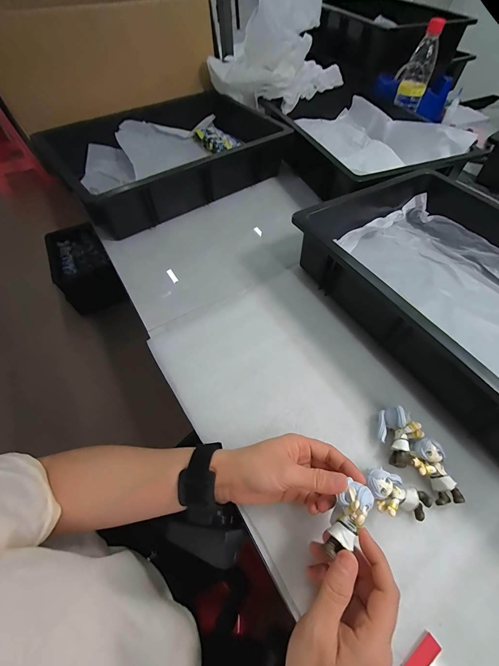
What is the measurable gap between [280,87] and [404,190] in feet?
1.360

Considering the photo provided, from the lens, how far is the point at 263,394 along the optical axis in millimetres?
349

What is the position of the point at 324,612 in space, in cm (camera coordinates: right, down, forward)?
(5.4, 20.1, 18.7)

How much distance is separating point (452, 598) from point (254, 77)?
941 millimetres

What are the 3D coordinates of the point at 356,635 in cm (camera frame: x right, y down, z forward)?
(7.4, 20.9, 17.9)

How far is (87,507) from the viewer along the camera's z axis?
261mm

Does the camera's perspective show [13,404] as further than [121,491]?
Yes

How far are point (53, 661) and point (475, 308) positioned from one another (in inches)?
22.72

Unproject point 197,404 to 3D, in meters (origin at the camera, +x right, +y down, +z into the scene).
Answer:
(-0.066, 0.091, 0.343)

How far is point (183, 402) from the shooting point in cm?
34.4

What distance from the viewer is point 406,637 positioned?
21.8 cm

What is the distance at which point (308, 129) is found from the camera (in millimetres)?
737

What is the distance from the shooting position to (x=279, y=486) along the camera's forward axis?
0.234 m

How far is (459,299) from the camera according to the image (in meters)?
0.422

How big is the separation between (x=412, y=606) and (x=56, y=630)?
0.276 m

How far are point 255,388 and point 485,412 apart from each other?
0.951ft

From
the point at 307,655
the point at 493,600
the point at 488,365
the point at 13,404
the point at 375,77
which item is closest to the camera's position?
the point at 307,655

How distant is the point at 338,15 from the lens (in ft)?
2.936

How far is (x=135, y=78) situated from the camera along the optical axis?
0.750 meters

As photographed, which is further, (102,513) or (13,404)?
(13,404)

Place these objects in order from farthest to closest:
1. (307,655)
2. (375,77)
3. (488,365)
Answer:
(375,77) > (488,365) > (307,655)

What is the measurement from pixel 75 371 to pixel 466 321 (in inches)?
69.52
